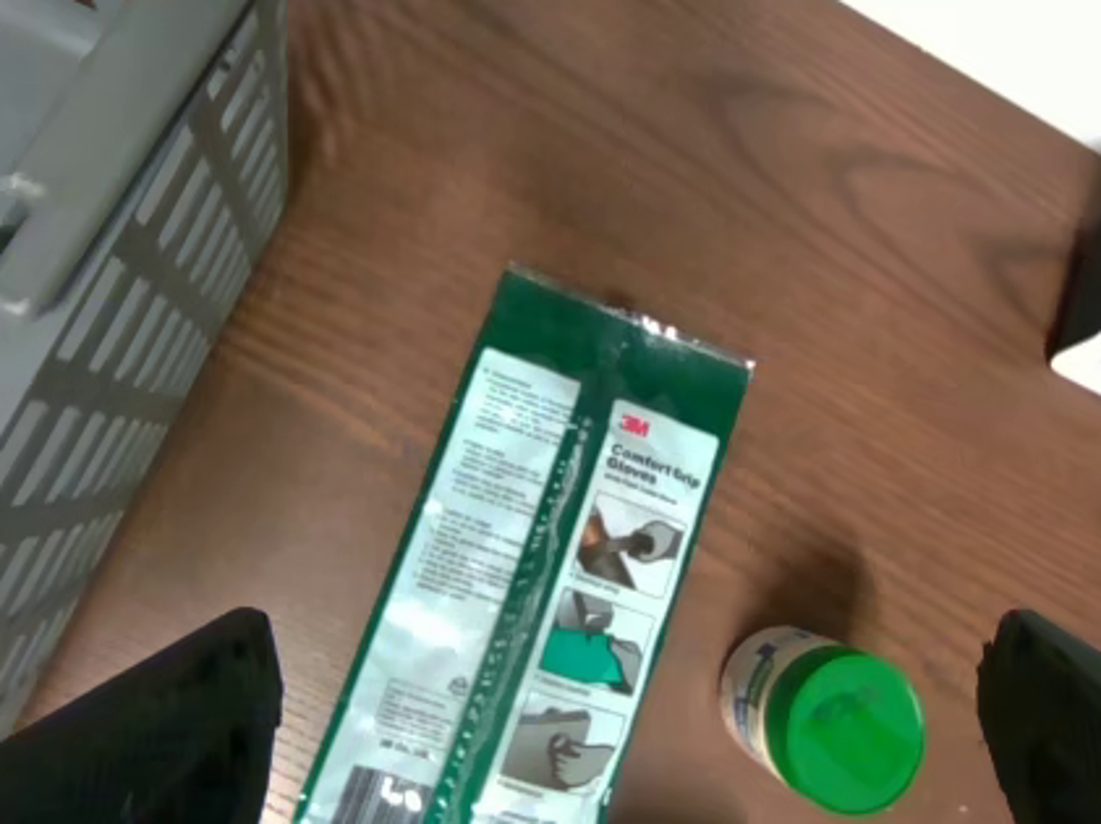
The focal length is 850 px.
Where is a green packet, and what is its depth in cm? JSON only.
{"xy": [508, 652], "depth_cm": 39.4}
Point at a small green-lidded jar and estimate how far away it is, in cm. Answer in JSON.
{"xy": [822, 715], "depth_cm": 35.8}
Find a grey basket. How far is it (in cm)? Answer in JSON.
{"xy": [37, 158], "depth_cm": 13.7}
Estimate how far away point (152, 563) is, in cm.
37.6
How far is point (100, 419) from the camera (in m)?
0.244
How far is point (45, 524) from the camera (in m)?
0.238
